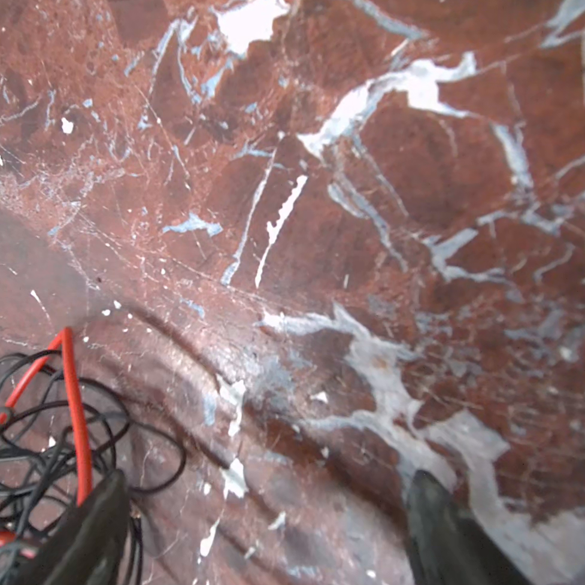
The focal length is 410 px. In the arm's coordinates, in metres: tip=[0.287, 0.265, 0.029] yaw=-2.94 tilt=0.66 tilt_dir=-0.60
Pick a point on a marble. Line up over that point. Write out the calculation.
Marble: at (447, 192)
Going straight down, the gripper lands at: (293, 449)
Gap right in the image ≈ 0.039 m
Gap up in the image ≈ 0.065 m
Image right, in the arm's axes = (cos(yaw), sin(yaw)) = (cos(-2.94), sin(-2.94)) = (-0.980, -0.200)
Image up, in the arm's axes = (-sin(yaw), cos(yaw)) = (0.200, -0.980)
Move = gap right × image right + gap up × image up = 0.039 × (-0.980, -0.200) + 0.065 × (0.200, -0.980) = (-0.025, -0.072) m
Target = tip + move = (0.287, 0.265) + (-0.025, -0.072) = (0.262, 0.193) m
Distance to move = √((-0.025)² + (-0.072)²) = 0.076 m
Already lined up (within 0.02 m)? 0.076 ≥ 0.02, so no
